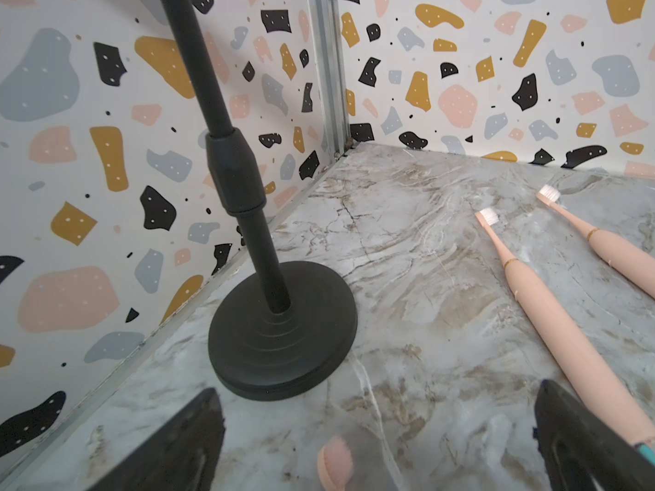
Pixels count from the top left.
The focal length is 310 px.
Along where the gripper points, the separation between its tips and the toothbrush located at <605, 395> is 56 mm.
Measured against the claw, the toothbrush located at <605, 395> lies right.
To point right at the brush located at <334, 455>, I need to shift 23 mm left and 104 mm down.
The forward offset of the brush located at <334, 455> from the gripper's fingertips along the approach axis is 42 mm.
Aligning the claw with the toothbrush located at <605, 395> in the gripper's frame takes 134 mm right and 75 mm down.
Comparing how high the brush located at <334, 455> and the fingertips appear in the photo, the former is lower.
